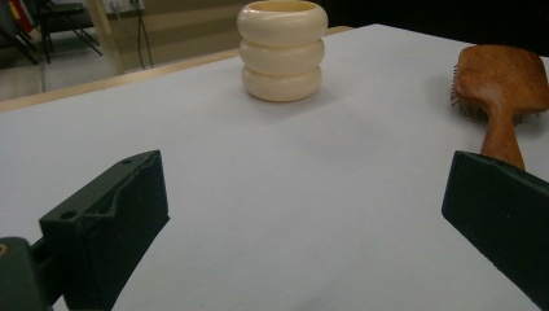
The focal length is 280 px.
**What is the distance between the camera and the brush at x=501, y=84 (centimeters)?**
28.2 cm

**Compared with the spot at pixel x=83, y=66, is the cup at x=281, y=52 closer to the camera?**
yes

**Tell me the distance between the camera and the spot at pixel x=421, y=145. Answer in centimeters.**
27.0 cm

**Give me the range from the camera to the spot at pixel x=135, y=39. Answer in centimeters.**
138.2 cm

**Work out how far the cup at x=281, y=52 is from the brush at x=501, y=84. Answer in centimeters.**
22.7 cm

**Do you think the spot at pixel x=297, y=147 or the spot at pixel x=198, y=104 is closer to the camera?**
the spot at pixel x=297, y=147

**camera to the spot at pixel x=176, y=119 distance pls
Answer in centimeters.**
31.6 cm

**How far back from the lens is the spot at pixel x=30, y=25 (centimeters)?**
287.3 cm

